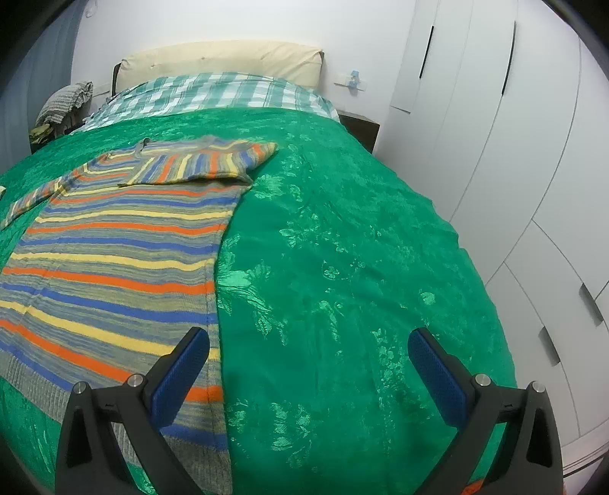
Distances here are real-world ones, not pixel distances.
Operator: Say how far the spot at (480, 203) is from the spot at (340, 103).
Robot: 1.373 metres.
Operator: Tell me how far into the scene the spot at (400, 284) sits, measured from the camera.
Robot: 0.221 metres.
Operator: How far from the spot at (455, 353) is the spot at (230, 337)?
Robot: 0.193 metres.
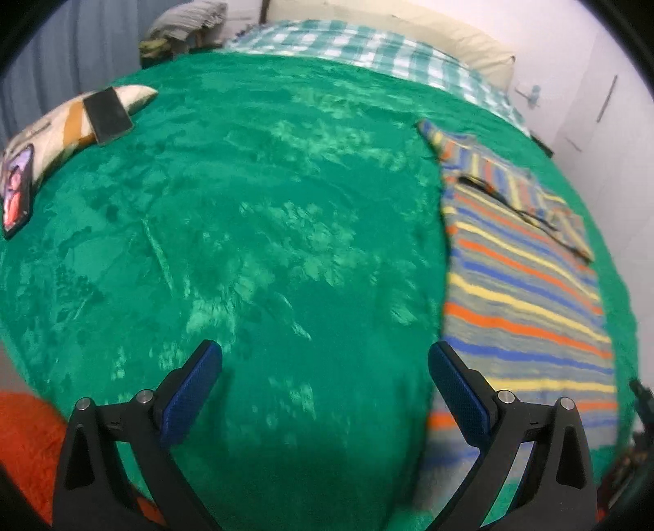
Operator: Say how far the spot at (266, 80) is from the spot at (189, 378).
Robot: 0.555 metres.
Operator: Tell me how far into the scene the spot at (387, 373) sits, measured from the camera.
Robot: 0.141 metres.
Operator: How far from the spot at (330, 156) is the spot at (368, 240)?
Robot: 0.120 metres.
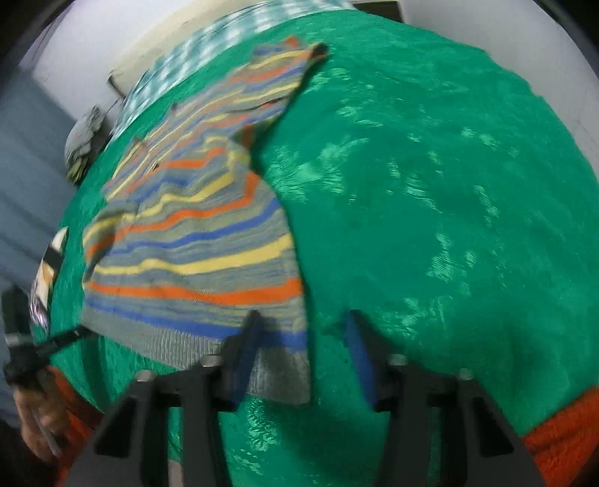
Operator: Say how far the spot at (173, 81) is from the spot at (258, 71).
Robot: 1.114 metres.
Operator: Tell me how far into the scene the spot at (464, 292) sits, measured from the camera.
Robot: 0.105 metres.
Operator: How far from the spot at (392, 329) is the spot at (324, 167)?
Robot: 0.124 metres.
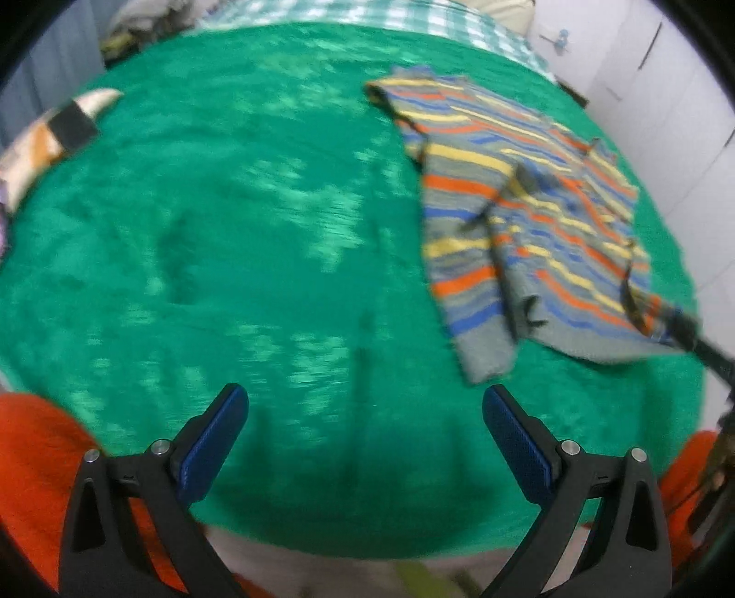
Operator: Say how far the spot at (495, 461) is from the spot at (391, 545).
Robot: 0.083 metres.
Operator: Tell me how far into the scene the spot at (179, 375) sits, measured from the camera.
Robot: 0.143 metres.
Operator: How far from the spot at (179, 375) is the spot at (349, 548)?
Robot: 0.140 metres.
